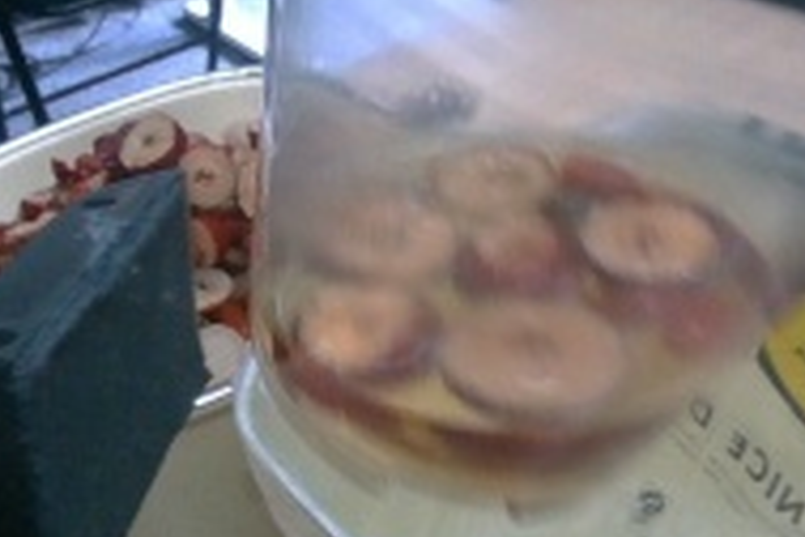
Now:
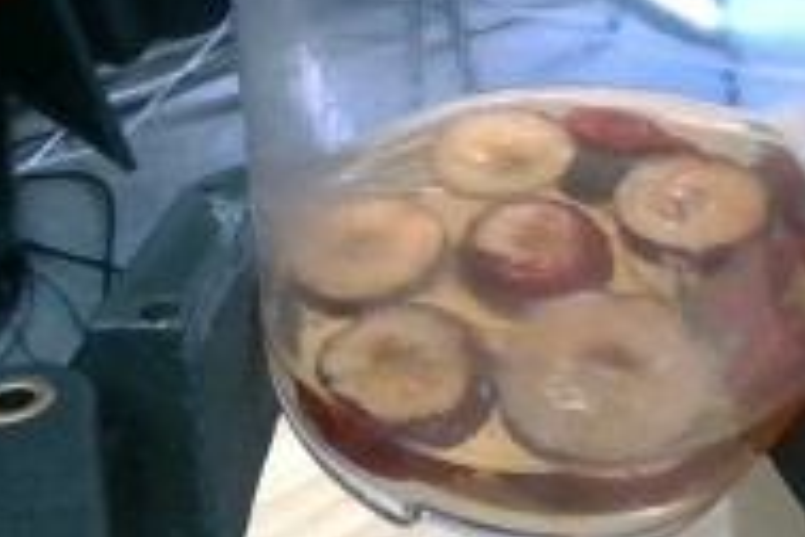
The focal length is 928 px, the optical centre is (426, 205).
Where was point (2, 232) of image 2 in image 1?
out of view
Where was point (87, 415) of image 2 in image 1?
on the gripper
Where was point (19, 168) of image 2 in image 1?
out of view
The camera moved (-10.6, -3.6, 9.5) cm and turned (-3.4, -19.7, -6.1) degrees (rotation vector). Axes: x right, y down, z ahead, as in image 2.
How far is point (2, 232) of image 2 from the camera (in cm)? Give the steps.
Match in image 1: out of view, so can't triangulate
Depth by eye ≈ 143.4 cm
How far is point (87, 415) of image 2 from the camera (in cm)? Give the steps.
Match in image 1: it moves with the camera, so can't triangulate
Depth by eye ≈ 6.9 cm
